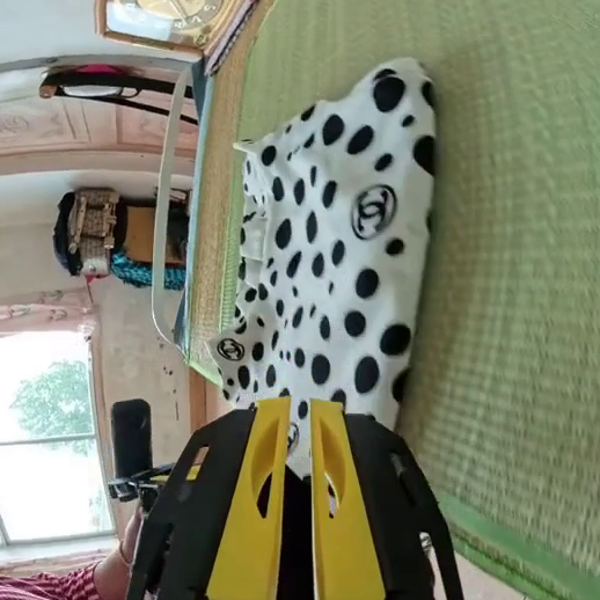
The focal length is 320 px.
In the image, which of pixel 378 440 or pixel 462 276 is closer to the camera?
pixel 378 440

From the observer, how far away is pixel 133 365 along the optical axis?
2.02 metres

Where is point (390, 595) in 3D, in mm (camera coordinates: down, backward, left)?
(57, -45, -20)

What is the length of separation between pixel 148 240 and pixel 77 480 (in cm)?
192.6

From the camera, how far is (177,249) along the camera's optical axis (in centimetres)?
168.2

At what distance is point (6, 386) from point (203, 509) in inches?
105.42

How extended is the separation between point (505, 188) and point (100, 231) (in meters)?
1.72

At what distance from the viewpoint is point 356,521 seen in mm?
62

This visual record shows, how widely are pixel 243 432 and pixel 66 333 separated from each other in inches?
92.56

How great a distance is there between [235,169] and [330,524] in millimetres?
471

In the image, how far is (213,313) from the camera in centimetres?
46.5

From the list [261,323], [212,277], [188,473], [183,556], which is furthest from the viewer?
[212,277]

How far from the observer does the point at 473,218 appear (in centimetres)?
13.1

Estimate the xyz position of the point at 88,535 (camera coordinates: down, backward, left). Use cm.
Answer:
(185.6, -187.6, 187.5)

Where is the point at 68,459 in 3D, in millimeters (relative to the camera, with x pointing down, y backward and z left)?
(1073, -1876, 1803)

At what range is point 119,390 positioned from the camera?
6.473 ft

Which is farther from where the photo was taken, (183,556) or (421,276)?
(421,276)

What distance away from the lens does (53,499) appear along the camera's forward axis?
1783 millimetres

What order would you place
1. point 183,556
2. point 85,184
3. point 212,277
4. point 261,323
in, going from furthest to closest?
point 85,184, point 212,277, point 261,323, point 183,556

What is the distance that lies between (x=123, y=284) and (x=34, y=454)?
1.49 meters

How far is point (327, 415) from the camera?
102 mm

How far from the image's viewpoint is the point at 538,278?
10.2cm

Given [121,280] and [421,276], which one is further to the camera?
[121,280]
